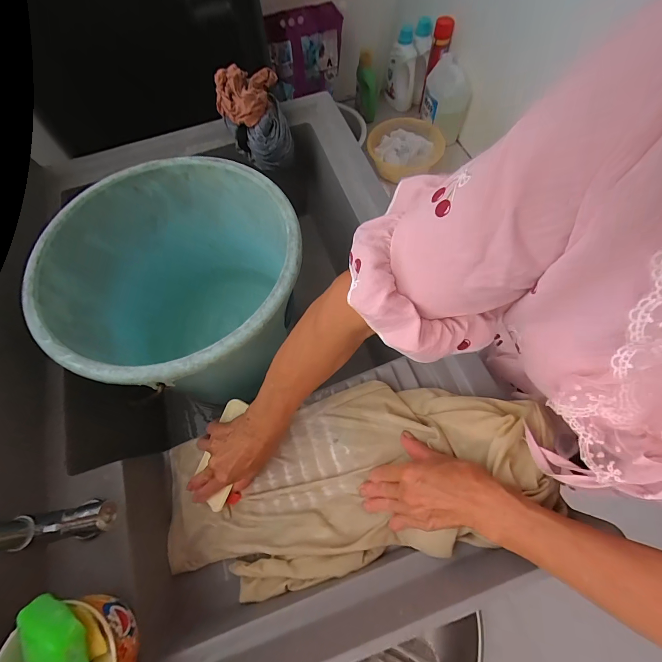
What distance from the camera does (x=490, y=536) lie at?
0.292m

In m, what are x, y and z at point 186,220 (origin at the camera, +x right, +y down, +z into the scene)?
(-0.243, -0.186, 0.562)

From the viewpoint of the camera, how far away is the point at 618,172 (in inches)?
4.85

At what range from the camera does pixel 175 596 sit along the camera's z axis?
1.303 feet

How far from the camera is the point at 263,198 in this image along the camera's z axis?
0.530 metres

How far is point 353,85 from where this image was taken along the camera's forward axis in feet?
3.977

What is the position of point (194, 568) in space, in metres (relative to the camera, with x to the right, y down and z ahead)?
(-0.172, 0.298, 0.419)

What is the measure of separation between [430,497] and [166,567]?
34.2cm

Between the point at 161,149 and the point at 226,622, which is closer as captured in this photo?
the point at 226,622

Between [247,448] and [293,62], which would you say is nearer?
[247,448]

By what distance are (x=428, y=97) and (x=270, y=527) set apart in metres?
1.360

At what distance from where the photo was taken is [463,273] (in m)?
0.193

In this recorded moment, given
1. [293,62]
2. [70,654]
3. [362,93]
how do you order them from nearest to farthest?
[70,654] → [293,62] → [362,93]

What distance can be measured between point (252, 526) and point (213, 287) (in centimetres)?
43.4

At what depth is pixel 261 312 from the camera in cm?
37.6

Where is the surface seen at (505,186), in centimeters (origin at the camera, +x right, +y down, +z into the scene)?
(8.4, -6.9, 16.1)

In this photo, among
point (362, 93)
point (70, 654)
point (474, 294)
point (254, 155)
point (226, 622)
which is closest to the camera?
point (474, 294)

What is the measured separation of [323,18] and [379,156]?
427mm

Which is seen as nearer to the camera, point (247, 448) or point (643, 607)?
point (643, 607)

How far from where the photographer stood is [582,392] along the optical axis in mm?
214

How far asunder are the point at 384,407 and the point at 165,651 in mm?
347

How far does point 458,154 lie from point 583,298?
139.9cm

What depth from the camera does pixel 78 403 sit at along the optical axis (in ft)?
1.851
